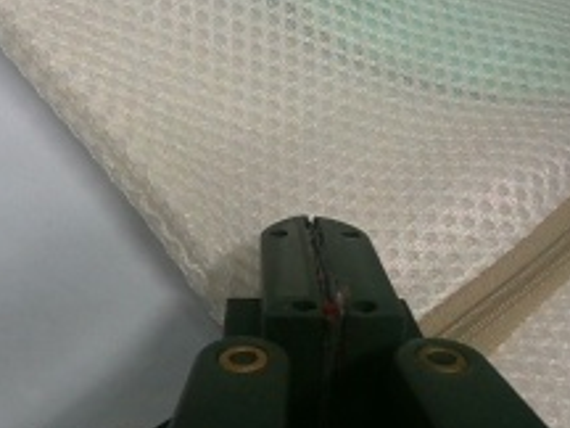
The spot at 389,241 sits 4.2 in from the camera.
The photo places the spot at 529,62 at a depth of 6.0 in.
Looking through the camera, the spot at 296,199 is about 4.7 in away.
Of the spot at 146,51 and the spot at 515,307, the more remote from the camera is the spot at 146,51.
The range from the camera to the spot at 149,350 is 4.1 in.
Between the spot at 515,307 and the spot at 296,199, the distance is 1.8 in.
